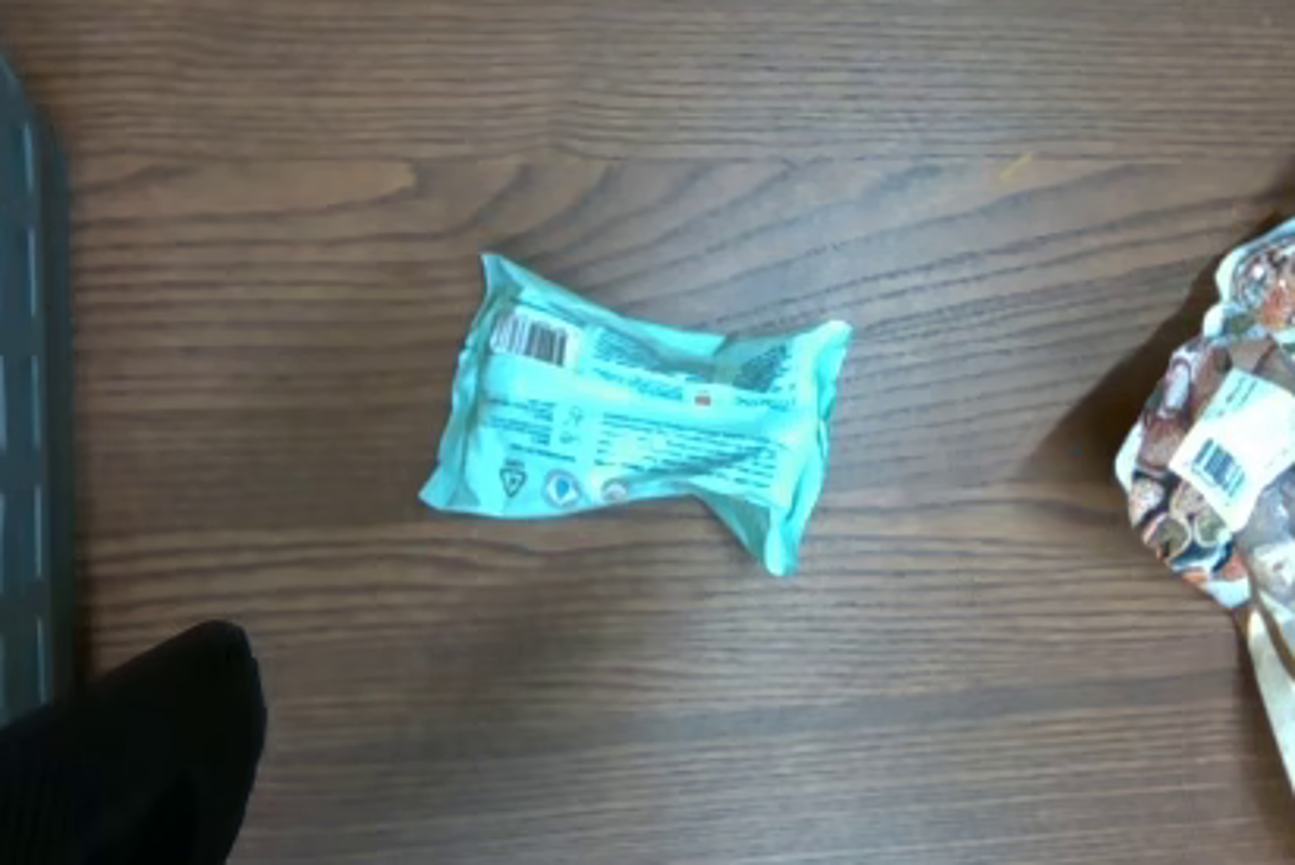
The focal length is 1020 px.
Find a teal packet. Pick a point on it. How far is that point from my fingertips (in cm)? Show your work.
Where the fingertips would meet: at (775, 682), depth ~ 9.5 cm
Teal packet: at (614, 410), depth ~ 32.6 cm
Ahead = object depth - fingertip depth = 32.6 - 9.5 = 23.1 cm
Right of the fingertips ~ -5.4 cm
Down from the fingertips ~ -0.5 cm
Total distance = sqrt(ahead**2 + right**2 + down**2) = sqrt(23.1**2 + (-5.4)**2 + (-0.5)**2) = 23.7 cm
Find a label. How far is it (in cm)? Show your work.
Pixel: (1258, 432)
Edge pixels: (1204, 407), (1277, 476)
Span in pixels = sqrt((1277 - 1204)**2 + (476 - 407)**2) = 100 px
True span ~ 3.5 cm
Distance from the camera = focal length * true span / span in pixels = 1020 * 3.5 / 100 = 35.7 cm
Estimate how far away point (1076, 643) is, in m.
0.38
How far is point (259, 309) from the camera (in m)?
0.34
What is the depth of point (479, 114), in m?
0.36
